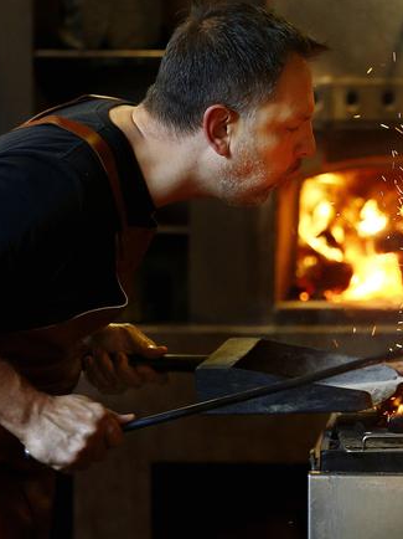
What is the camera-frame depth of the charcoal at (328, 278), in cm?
482.4
